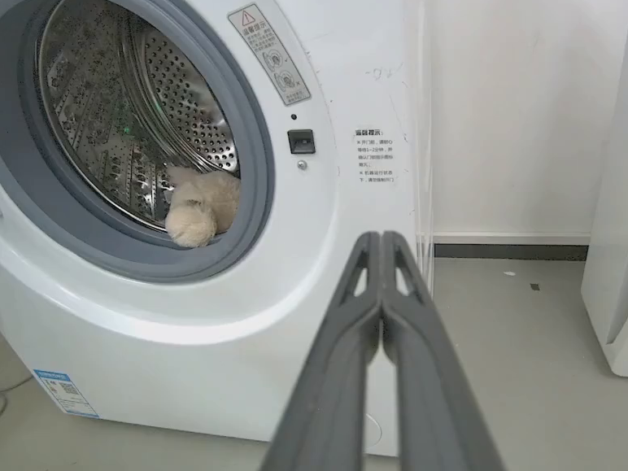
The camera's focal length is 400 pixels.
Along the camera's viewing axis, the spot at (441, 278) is 918 mm out.
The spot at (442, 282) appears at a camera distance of 899 mm.
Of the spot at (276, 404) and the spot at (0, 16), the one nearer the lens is the spot at (0, 16).
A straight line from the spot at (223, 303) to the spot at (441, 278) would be 580 mm long.
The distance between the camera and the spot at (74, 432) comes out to 747 mm.
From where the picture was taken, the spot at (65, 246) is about 529 mm away.
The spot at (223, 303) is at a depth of 506 mm.
